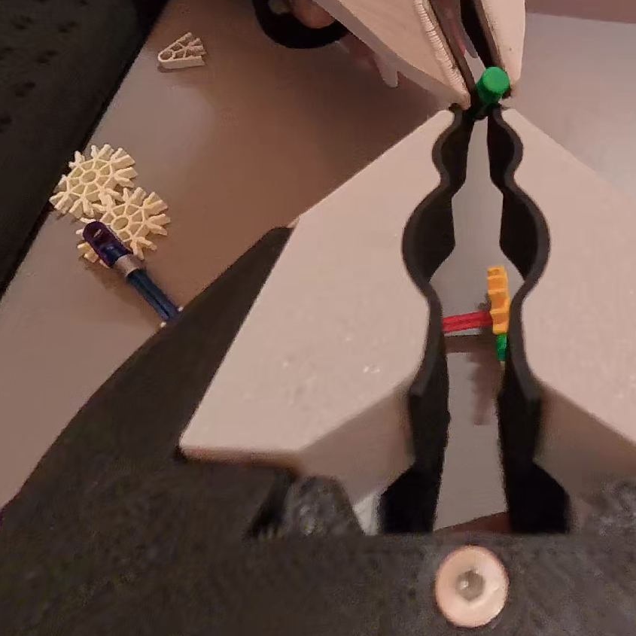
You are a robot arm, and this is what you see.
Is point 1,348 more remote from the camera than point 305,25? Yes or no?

Yes

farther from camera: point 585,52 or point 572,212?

Point 585,52

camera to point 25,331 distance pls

29.8 cm

